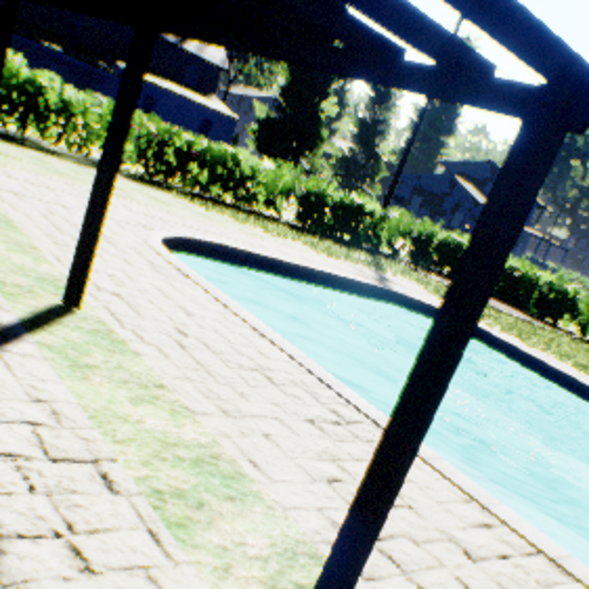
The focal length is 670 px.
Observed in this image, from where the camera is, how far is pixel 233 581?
3703 mm

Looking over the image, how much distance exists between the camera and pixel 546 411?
16.3m

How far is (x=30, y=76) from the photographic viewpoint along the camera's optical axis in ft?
63.1

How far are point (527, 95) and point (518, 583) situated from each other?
3551 millimetres

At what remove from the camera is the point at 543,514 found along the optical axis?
13.9 m

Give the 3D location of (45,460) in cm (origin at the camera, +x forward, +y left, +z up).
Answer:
(427, 159, -108)

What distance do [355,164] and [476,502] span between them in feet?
230

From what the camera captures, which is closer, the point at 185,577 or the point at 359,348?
the point at 185,577

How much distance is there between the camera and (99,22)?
55070mm

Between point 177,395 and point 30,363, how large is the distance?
4.09ft

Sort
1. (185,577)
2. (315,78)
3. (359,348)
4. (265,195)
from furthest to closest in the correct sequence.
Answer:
(315,78) → (265,195) → (359,348) → (185,577)

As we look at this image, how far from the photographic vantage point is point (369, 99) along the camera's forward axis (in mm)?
72456

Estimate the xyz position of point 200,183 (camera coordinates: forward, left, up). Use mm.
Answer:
(22934, 3022, 3463)

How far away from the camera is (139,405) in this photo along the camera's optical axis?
5.60 meters

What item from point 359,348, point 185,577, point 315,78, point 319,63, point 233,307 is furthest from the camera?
point 315,78

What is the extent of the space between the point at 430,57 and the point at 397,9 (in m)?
0.35

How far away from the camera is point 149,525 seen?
3.96 meters

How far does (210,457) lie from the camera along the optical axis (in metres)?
5.12

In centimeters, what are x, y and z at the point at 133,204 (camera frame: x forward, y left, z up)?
(1613, 367, 195)

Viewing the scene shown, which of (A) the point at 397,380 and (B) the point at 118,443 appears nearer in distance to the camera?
(B) the point at 118,443

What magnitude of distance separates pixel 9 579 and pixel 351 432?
411 centimetres

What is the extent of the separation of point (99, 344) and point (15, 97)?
1575cm

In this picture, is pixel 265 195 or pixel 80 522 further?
pixel 265 195
